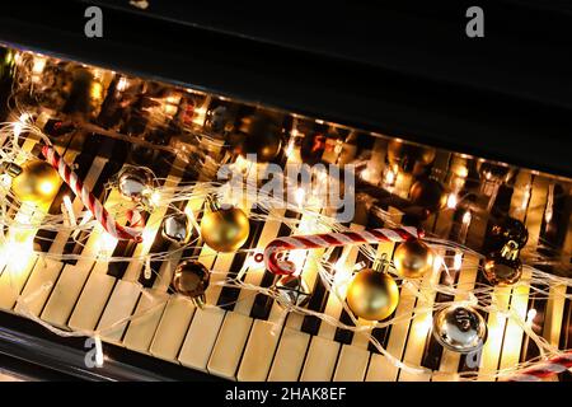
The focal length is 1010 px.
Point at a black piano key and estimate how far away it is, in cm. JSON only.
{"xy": [131, 244], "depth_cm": 78.8}
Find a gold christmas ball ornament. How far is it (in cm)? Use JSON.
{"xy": [225, 228], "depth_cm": 75.0}
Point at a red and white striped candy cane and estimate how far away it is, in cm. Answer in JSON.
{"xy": [329, 242], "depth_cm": 76.2}
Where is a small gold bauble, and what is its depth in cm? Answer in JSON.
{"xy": [373, 295], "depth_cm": 73.8}
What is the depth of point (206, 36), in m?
0.665
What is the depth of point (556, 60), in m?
0.660
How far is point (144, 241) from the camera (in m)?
0.791
